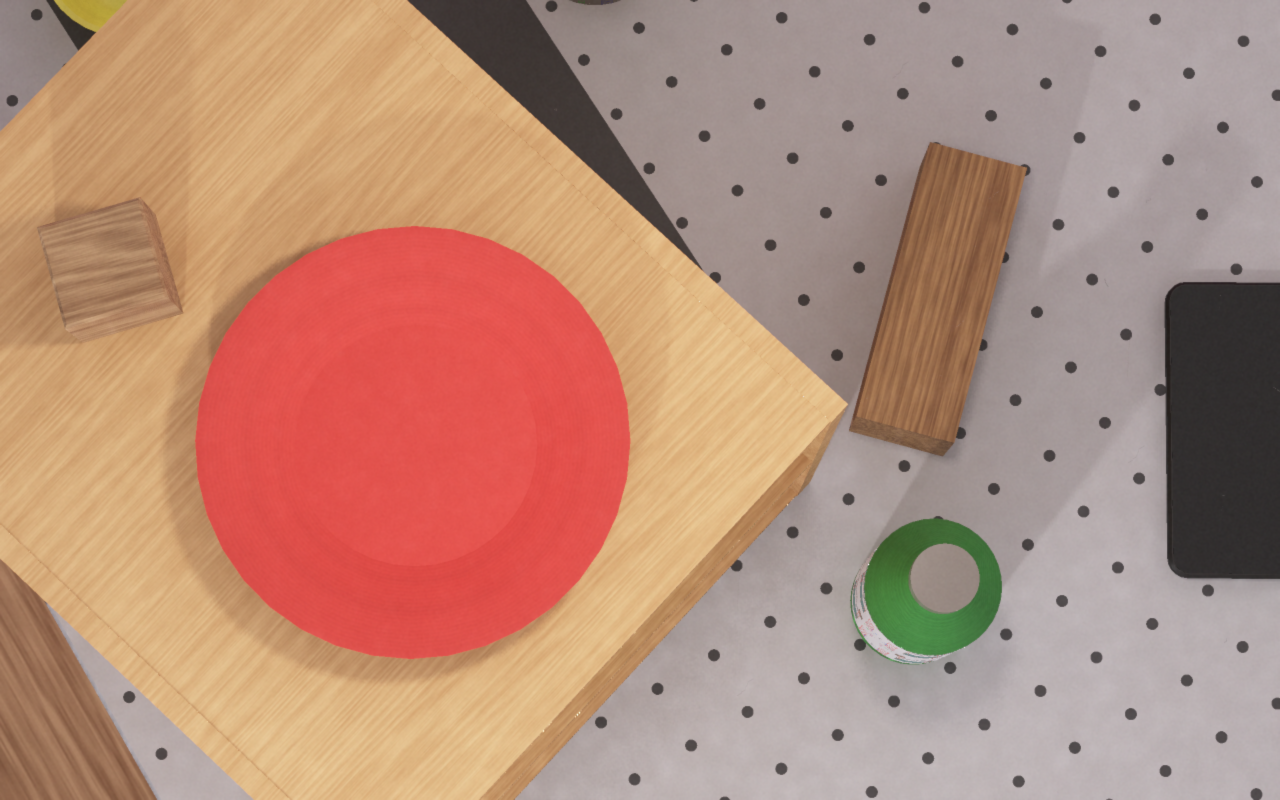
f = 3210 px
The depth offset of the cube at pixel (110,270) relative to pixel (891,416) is -0.29m.
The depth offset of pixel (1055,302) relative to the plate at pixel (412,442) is 0.34m.
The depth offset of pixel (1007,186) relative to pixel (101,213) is 0.31m.
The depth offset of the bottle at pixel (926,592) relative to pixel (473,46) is -0.22m.
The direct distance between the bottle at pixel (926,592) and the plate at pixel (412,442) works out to 0.26m.
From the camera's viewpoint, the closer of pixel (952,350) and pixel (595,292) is pixel (595,292).
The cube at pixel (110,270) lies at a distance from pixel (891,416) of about 0.44m.
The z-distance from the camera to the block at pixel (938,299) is 1.53m.
